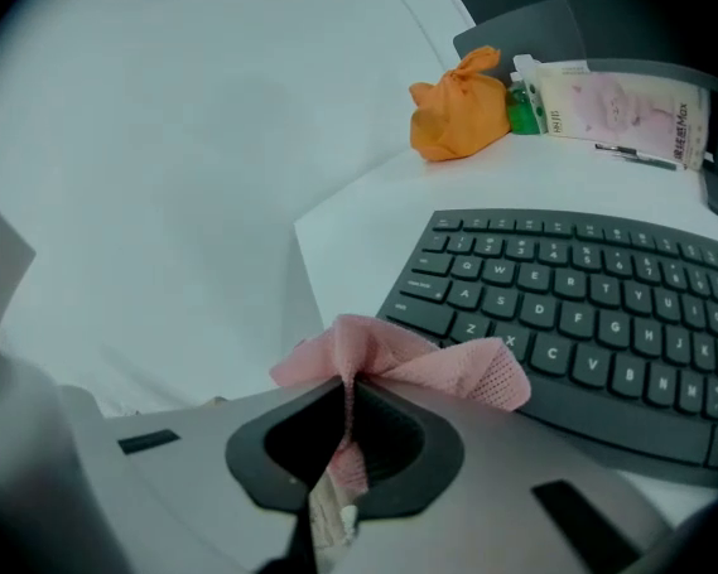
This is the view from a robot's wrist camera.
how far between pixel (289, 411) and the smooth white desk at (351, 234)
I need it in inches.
about 9.5 in
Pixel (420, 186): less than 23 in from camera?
yes
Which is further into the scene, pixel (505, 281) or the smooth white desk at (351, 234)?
the smooth white desk at (351, 234)
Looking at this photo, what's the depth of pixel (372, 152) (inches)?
about 21.1 in
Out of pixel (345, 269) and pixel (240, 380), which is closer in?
pixel (345, 269)
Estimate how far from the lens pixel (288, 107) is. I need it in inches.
about 15.7 in
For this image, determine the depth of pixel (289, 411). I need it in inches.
about 2.5 in
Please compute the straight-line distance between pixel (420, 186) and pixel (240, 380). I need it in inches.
about 38.3 in
